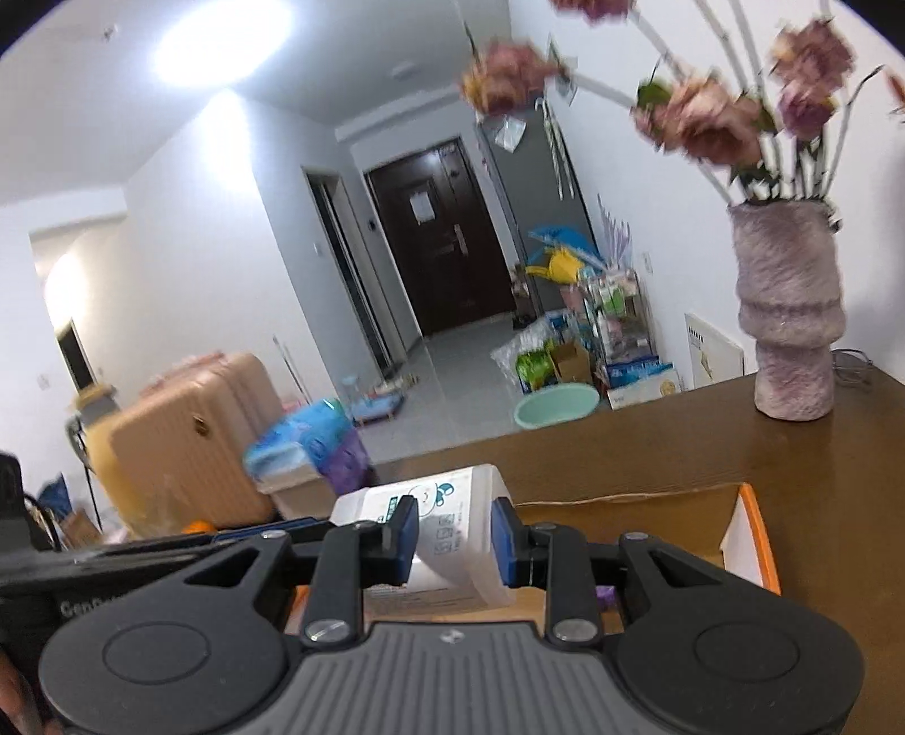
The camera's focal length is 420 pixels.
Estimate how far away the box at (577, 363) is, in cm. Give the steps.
Real size ≈ 18.9 cm
Opposite edges: (555, 366), (590, 362)
Size in pixels = √((590 - 555)² + (366 - 362)²) = 35 px
Distance = focal length · real size / size in pixels = 420 · 18.9 / 35 = 226.8 cm
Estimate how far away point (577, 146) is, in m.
2.01
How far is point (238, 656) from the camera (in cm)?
4.6
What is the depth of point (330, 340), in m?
2.94
